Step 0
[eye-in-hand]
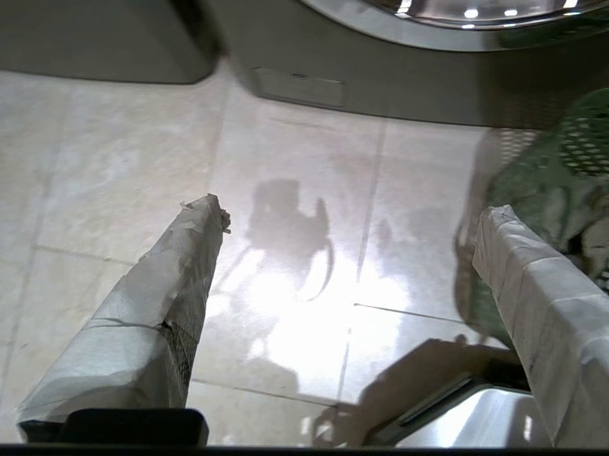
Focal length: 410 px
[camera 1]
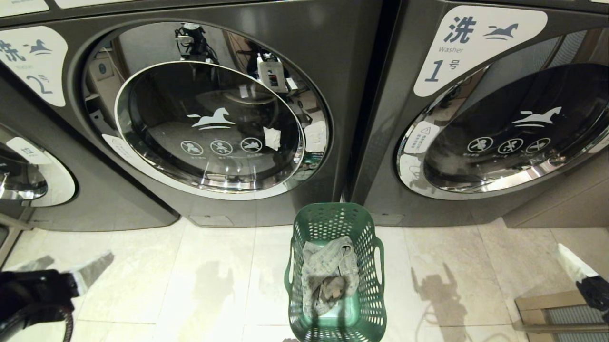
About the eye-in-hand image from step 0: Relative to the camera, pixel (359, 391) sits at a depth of 84.3 cm.
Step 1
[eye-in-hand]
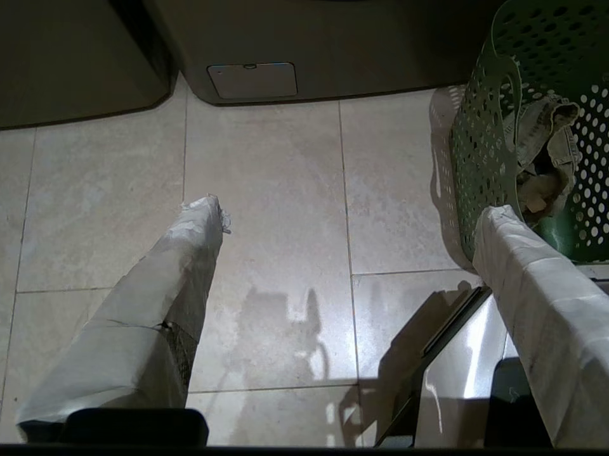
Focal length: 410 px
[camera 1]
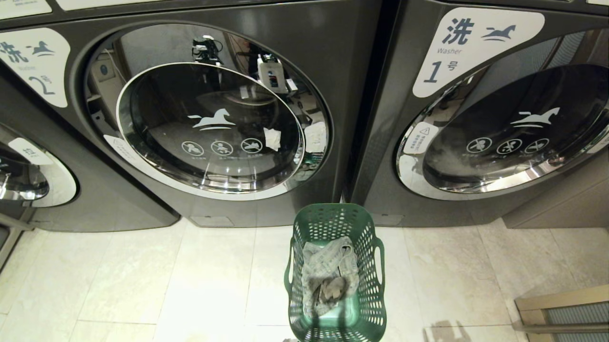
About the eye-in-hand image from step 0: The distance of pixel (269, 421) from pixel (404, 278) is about 40.6 cm.
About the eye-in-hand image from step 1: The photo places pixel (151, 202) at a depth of 92.7 cm.
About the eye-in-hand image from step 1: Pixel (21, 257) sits 92.9 cm from the camera.
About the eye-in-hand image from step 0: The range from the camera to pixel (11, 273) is 94.4 cm.
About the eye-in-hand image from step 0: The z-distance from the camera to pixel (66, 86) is 96.6 cm.
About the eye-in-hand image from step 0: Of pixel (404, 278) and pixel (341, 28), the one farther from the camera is pixel (404, 278).
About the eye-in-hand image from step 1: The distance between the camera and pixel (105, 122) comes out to 98.2 cm.
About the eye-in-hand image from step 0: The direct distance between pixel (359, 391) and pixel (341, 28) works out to 67.1 cm.
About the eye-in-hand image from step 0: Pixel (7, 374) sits 91.5 cm from the camera.
